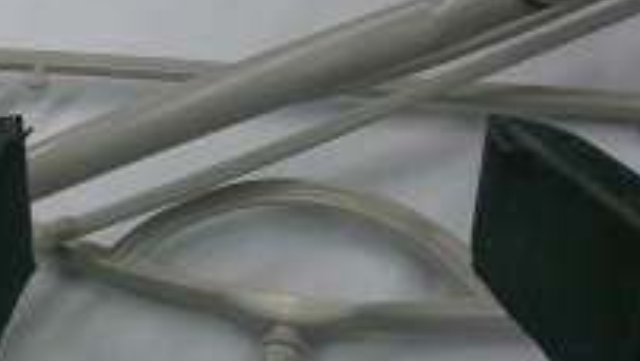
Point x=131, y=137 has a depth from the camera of 172 mm.
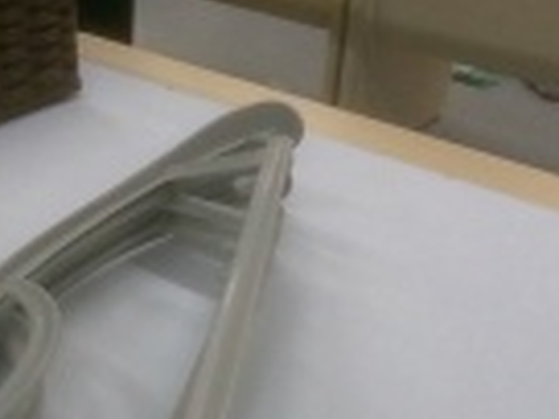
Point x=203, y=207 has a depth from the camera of 384 mm.
